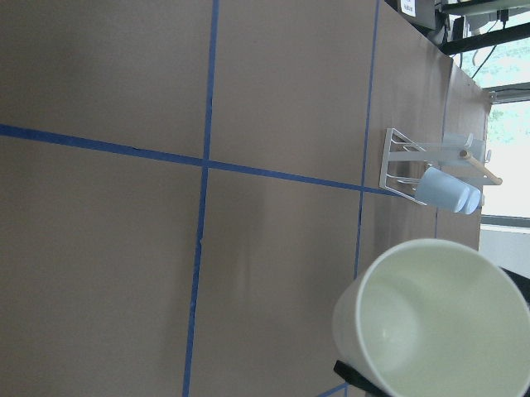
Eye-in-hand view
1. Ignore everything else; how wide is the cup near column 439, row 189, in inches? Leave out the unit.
3.7
